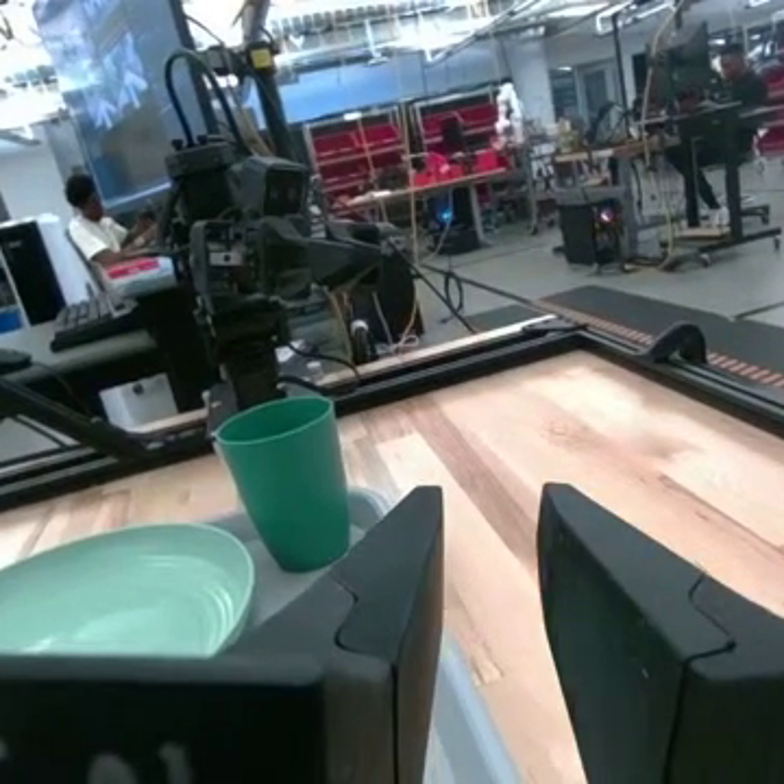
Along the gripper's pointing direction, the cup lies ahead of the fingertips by 0.314 meters.
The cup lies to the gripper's left.
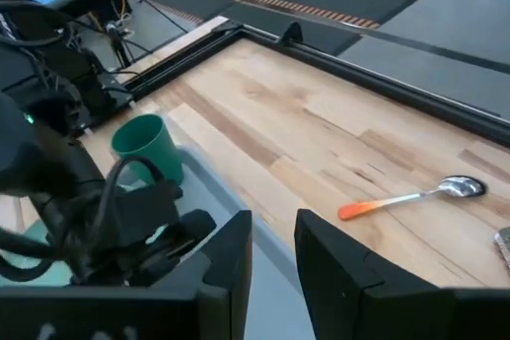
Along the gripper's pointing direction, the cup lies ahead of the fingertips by 0.379 meters.
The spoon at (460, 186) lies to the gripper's right.
